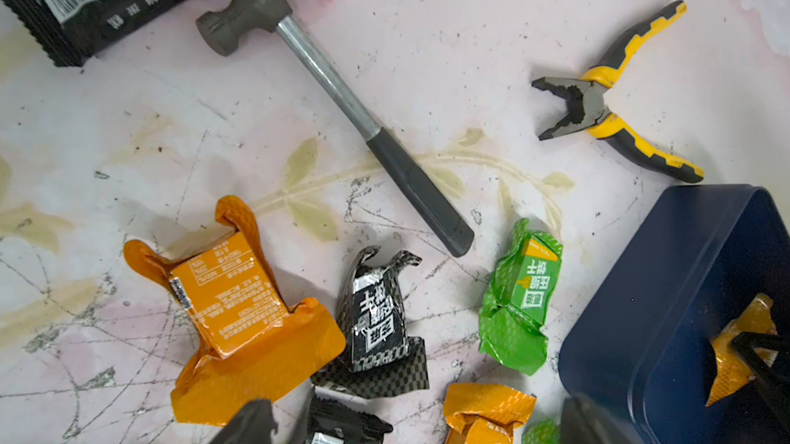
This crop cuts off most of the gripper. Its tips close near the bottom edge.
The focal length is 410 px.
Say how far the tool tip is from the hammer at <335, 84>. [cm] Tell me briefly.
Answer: The hammer at <335, 84> is 14.9 cm away.
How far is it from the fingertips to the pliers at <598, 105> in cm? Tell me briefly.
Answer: About 24.1 cm from the pliers at <598, 105>.
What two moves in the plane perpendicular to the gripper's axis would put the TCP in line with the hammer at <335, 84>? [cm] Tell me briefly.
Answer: You'd move 4.0 cm left and 4.0 cm up.
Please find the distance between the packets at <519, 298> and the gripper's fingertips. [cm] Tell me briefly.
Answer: Roughly 15.2 cm.
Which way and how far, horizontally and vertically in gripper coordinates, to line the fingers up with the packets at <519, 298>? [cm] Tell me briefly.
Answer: It's 5.8 cm right and 7.1 cm down.
